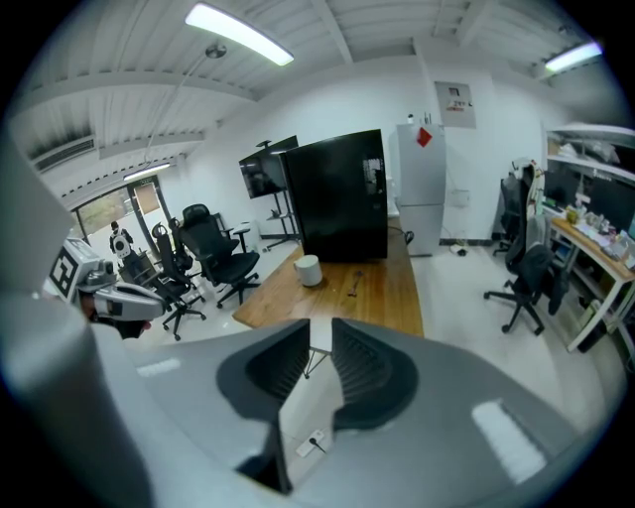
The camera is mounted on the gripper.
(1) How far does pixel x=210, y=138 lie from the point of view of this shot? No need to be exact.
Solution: 8 ft.
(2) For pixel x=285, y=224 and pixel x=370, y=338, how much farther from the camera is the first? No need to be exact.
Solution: 9 ft.
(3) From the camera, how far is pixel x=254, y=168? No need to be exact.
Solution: 7 ft.
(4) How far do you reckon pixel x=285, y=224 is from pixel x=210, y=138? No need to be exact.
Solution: 9 ft.
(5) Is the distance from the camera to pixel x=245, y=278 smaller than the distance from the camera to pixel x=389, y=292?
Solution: No.
